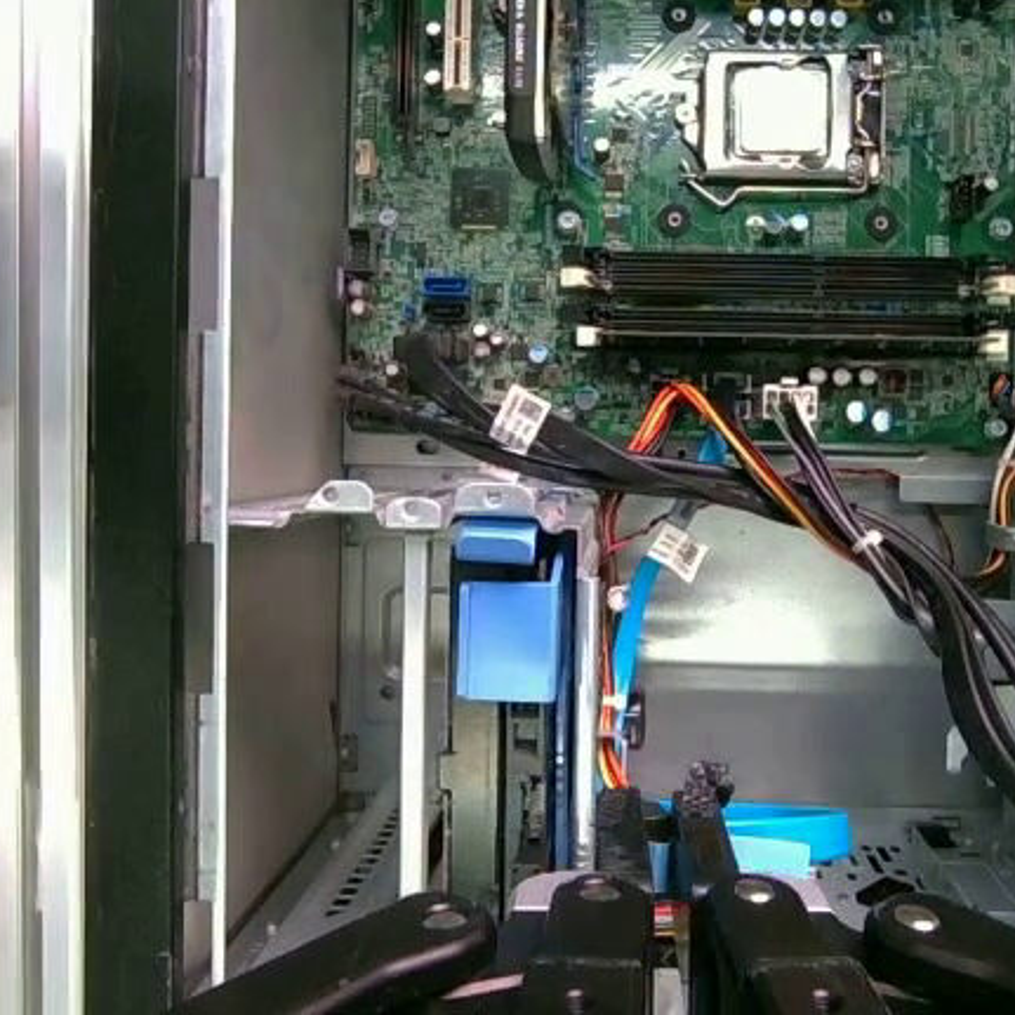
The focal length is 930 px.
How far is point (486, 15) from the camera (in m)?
0.341
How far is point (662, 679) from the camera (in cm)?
36.2
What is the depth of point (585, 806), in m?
0.215
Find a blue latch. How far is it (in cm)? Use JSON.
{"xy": [512, 625], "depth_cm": 20.4}
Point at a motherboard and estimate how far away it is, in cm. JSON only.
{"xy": [684, 130], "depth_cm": 34.1}
